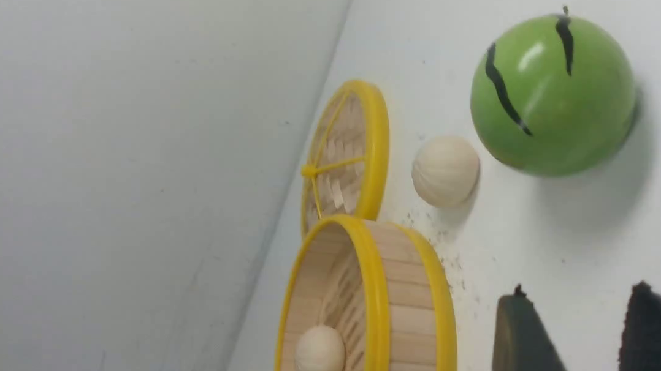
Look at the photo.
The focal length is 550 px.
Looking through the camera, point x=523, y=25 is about 25 cm away.
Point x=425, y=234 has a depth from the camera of 44 cm.
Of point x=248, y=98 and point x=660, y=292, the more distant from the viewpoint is point x=248, y=98.
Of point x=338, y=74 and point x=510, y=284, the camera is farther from point x=338, y=74.
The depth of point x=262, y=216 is 88 cm.
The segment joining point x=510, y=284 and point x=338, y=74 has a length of 48 cm.
